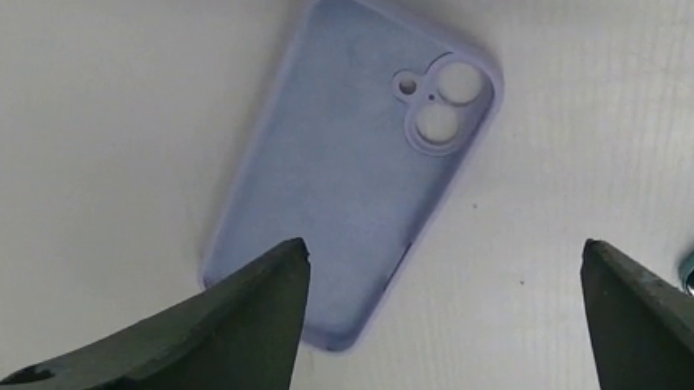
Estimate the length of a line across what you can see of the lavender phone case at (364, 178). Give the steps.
Real size ≈ 7.5 cm
Edges: (260, 120), (430, 216)
Size in the image = √((430 - 260)² + (216 - 120)²) = 195 px
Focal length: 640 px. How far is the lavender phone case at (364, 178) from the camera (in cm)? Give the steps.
Depth = focal length · real size / size in the image = 640 · 7.5 / 195 = 24.6 cm
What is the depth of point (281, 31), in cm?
22.4
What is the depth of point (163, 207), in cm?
27.0
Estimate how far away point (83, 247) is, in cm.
28.8
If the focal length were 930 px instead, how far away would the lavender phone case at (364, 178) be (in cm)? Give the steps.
Depth = focal length · real size / size in the image = 930 · 7.5 / 195 = 35.8 cm
